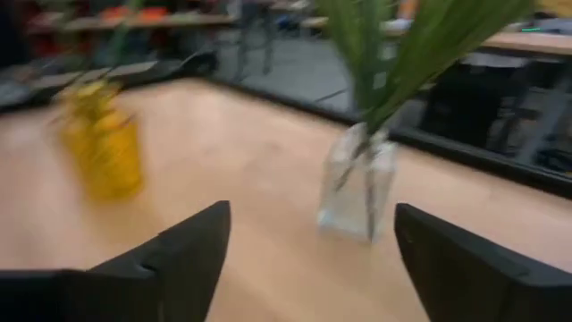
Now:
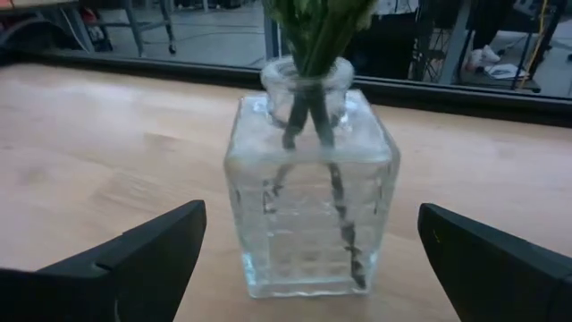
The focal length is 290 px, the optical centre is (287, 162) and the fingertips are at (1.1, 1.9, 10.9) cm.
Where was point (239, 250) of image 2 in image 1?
[319, 207]
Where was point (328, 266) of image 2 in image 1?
[356, 225]
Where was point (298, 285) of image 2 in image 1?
[341, 230]
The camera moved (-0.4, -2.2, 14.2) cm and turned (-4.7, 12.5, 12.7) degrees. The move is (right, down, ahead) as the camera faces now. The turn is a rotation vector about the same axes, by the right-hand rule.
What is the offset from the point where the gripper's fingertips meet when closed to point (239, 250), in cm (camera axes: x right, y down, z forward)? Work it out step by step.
Match in image 1: (319, 207)
Lens distortion: small
Without the rotation = (319, 207) rotated by (4.7, -12.5, -12.7) degrees = (262, 182)
Parallax in y = 182 − 250 = -68 px
Pixels from centre = 182 − 162 = 20 px
Depth = (focal length × move down − pixels from centre × move ahead) ÷ parallax = (290 × (-2.2) − 20 × 14.2) ÷ (-68) = (-638 − 284) ÷ (-68) = -922 ÷ (-68) = 13.6 cm
Right of the camera = (x − centre x) × depth ÷ focal length = (239 − 287) × 13.6 ÷ 290 = -2.3 cm
Down from the camera = (y − centre y) × depth ÷ focal length = (250 − 162) × 13.6 ÷ 290 = 4.1 cm
Offset = (right, down, depth) − fingertips = (-2.3, 4.1, 13.6) − (1.1, 1.9, 10.9) = (-3.4, 2.2, 2.7) cm
Would closing now pinch that exact spot? no
